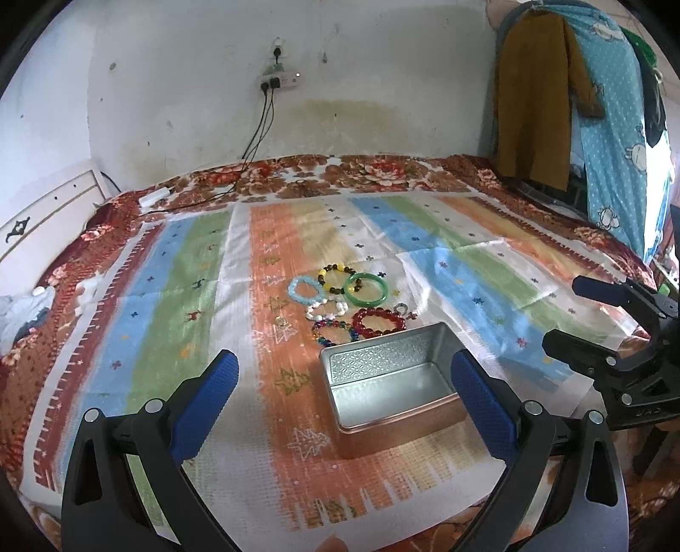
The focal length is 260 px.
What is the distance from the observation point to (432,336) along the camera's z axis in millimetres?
273

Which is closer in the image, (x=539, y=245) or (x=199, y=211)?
(x=539, y=245)

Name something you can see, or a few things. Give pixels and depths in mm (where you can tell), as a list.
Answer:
- wall socket (278, 80): 796 mm
- yellow-and-dark bead bracelet (329, 268)
- floral bedspread (374, 170): 1028 mm
- white bead bracelet (324, 316)
- multicoloured bracelet (322, 339)
- bare metal tin (374, 361): 272 mm

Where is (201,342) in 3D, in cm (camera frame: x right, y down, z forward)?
(-19.9, 8.6, 31.6)

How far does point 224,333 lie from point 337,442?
8.49 inches

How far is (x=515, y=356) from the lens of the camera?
0.989 feet

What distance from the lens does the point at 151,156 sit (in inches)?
33.15

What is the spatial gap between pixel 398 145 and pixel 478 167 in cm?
41.6

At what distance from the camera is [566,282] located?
451 millimetres

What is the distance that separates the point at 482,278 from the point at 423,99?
3.452ft

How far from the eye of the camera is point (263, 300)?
0.41 m

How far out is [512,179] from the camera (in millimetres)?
1018

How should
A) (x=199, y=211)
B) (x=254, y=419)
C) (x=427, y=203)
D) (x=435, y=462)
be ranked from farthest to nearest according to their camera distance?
(x=427, y=203) > (x=199, y=211) > (x=254, y=419) > (x=435, y=462)

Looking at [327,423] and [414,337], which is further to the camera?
[414,337]

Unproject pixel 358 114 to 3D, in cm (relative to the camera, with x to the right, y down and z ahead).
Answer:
(6.4, -75.4, 100.9)

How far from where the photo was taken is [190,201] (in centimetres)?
81.4

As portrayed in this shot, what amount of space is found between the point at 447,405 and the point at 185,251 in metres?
0.60

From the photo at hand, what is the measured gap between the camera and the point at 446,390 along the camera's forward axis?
266 mm
